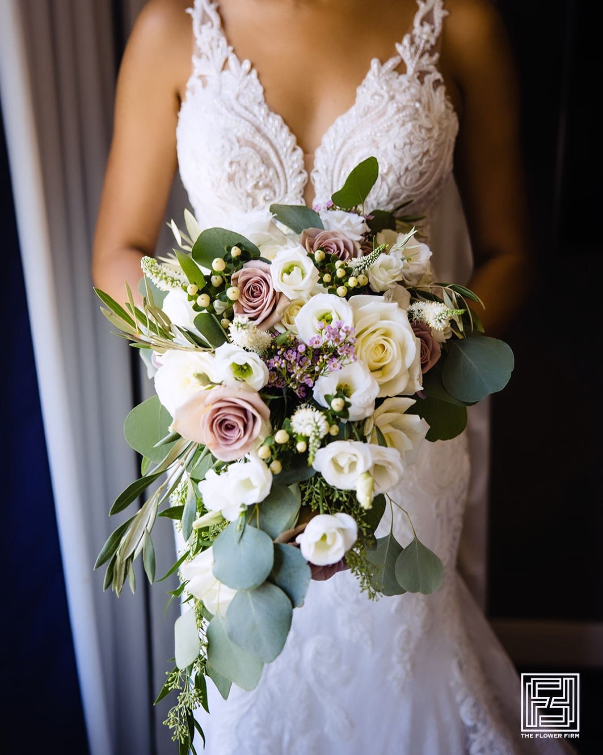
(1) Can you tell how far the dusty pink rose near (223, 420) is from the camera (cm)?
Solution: 81.4
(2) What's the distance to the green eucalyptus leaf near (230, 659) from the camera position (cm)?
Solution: 83.1
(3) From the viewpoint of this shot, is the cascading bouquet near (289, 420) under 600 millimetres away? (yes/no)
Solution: no
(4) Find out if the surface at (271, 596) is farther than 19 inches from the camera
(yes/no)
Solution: yes
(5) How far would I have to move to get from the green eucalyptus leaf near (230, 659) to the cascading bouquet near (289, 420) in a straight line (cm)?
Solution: 20.7
